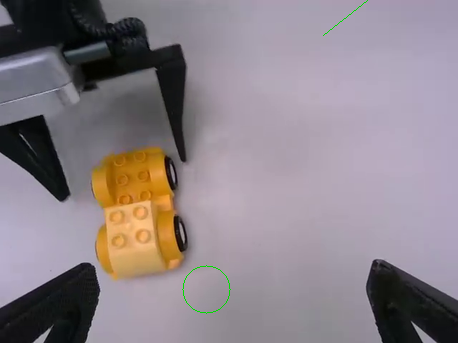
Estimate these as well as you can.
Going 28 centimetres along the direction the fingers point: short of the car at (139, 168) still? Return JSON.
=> {"answer": false}
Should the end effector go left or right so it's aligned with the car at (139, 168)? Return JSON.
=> {"answer": "left"}
